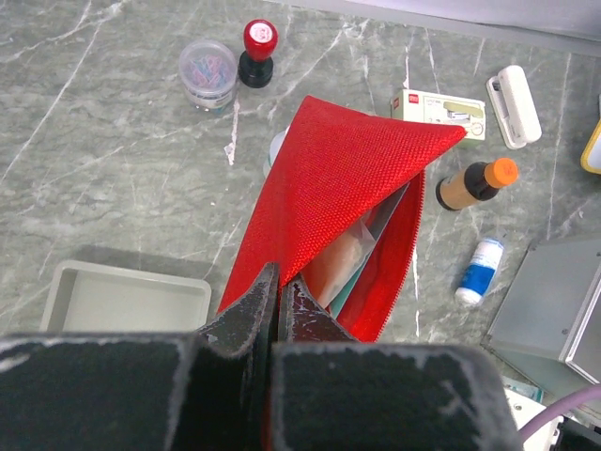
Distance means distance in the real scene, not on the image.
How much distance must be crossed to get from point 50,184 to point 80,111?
87 millimetres

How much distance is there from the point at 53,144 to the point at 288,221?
0.363 meters

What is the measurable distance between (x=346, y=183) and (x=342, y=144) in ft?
0.077

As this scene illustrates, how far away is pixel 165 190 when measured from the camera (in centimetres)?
40.3

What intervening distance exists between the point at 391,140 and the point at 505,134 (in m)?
0.443

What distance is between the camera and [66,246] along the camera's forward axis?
14.71 inches

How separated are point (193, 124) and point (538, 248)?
45.4 centimetres

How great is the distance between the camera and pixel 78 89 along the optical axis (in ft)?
1.316

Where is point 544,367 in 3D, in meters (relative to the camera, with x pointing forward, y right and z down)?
(0.380, 0.256, 0.146)

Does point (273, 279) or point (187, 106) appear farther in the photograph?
point (187, 106)

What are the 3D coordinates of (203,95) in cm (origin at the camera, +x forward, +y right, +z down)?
(38.3, -10.1, -13.9)

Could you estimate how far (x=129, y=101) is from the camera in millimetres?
410

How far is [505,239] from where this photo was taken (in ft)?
1.573

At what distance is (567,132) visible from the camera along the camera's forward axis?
53.1 centimetres

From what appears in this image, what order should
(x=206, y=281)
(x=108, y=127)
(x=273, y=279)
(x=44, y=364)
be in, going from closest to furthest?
(x=44, y=364), (x=273, y=279), (x=206, y=281), (x=108, y=127)

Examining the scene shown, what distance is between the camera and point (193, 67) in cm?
37.9

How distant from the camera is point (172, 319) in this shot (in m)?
0.382

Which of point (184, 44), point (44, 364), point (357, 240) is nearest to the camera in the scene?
point (44, 364)

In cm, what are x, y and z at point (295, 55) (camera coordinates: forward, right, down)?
(46.1, -0.5, -21.7)

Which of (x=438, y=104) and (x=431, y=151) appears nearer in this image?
(x=431, y=151)

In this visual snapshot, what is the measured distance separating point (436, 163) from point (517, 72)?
161 millimetres

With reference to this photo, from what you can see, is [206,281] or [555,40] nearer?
[206,281]

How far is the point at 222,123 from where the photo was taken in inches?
16.84
